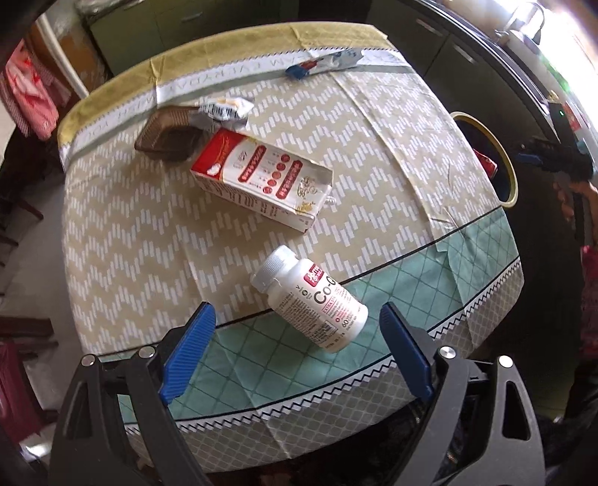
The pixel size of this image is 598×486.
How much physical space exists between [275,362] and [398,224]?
176 millimetres

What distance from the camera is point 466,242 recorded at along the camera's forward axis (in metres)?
0.221

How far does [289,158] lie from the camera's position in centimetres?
18.4

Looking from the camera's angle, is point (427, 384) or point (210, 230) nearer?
point (427, 384)

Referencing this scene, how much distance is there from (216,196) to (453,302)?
10.63 inches

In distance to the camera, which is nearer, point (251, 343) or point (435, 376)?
point (435, 376)

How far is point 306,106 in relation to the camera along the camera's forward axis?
242 millimetres

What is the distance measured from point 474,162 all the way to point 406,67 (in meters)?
0.212

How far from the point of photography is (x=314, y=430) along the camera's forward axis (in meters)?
0.164

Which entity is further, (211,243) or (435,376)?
(211,243)

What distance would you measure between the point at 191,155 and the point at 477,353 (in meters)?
0.401

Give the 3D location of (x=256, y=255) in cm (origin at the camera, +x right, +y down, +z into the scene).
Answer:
(-3.5, 1.0, 19.8)

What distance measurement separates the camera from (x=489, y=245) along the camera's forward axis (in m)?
0.224

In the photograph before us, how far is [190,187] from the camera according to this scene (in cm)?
20.6

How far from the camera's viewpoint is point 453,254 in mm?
213

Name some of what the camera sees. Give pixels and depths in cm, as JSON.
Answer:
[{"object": "brown plastic tray", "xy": [168, 133], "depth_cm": 21.6}, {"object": "white pill bottle", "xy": [310, 299], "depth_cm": 14.8}, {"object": "crumpled white wrapper", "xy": [224, 108], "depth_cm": 17.8}]

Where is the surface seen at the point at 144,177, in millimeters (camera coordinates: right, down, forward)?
(-168, -75, 206)

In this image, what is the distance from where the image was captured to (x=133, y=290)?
0.588 feet
